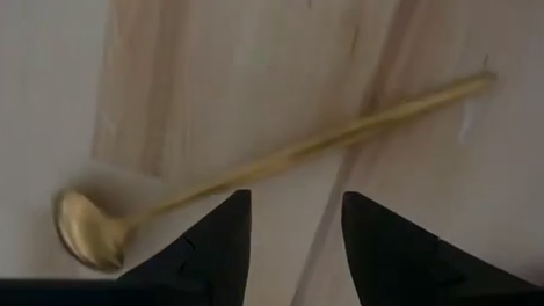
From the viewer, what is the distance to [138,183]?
0.138 metres

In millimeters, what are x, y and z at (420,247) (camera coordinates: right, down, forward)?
(28, 18, 71)

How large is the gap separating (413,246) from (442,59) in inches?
2.75

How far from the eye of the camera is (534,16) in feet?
0.363

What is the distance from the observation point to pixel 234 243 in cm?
7.6

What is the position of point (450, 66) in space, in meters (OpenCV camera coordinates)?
(0.056, -0.027, 0.117)

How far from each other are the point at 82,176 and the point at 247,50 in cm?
7.7

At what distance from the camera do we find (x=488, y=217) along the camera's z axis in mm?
131

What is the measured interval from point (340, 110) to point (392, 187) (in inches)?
1.29

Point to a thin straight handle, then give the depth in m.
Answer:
(256, 177), 0.133 m

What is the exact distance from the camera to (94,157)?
0.445 feet

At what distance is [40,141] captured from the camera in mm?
136

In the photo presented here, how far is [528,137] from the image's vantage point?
0.121 meters

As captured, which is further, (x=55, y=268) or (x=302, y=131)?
(x=55, y=268)

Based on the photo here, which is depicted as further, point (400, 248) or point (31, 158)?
point (31, 158)

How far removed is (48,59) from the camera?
126 millimetres

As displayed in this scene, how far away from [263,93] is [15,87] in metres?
0.088

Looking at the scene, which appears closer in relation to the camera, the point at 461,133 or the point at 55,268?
the point at 461,133
